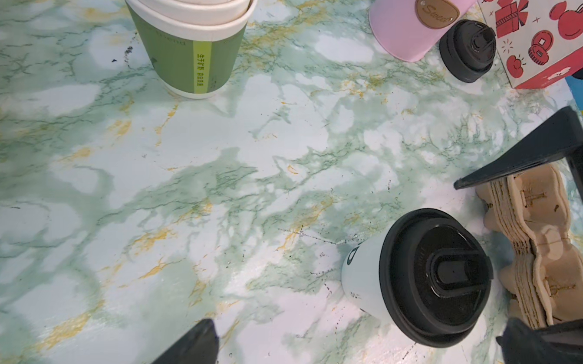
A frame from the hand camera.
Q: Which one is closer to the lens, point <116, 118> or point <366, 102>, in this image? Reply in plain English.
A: Point <116, 118> is closer.
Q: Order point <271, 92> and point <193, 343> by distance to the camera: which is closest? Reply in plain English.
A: point <193, 343>
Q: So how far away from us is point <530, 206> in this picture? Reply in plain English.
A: I'd say 34.2 cm.
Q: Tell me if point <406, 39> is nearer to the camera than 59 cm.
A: Yes.
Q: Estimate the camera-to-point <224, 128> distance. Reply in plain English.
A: 30.4 cm, roughly.
